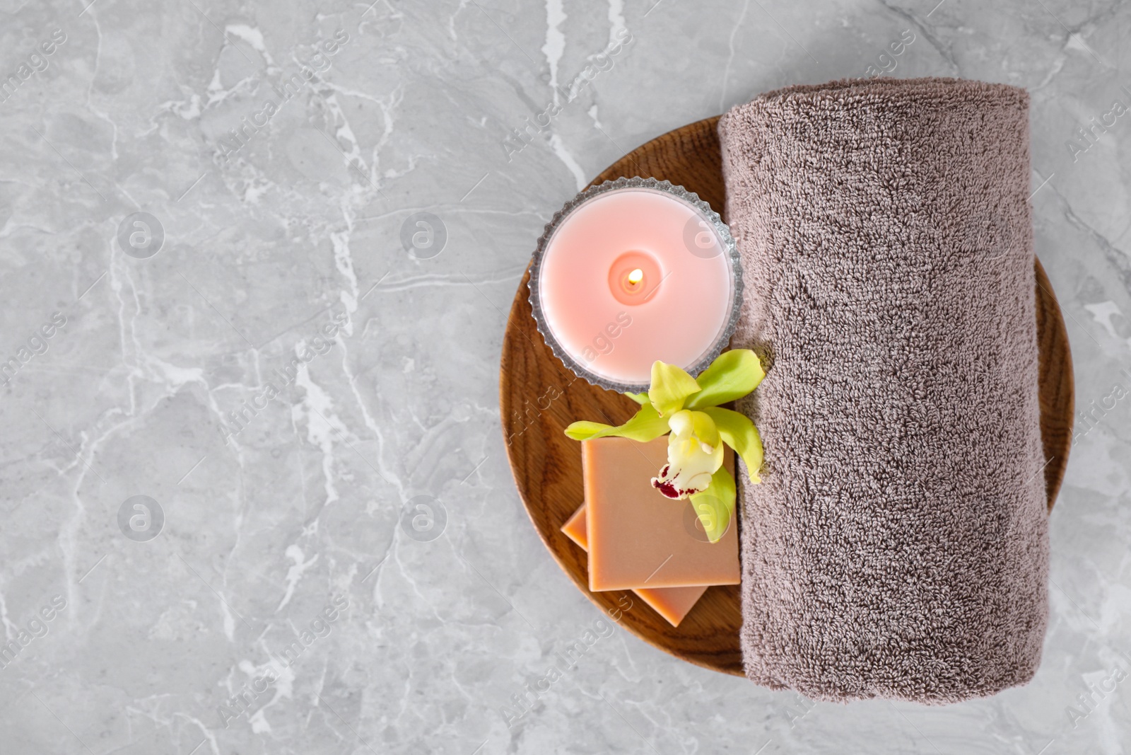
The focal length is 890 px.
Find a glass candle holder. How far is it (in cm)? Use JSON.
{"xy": [636, 282], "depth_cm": 42.9}
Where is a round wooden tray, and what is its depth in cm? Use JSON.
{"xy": [571, 398], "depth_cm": 45.7}
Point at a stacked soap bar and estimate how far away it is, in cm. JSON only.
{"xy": [646, 530], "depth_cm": 45.1}
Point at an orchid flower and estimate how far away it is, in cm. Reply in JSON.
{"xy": [695, 432], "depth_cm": 39.4}
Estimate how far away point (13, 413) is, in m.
0.554
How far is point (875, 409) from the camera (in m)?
0.382
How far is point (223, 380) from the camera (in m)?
0.549
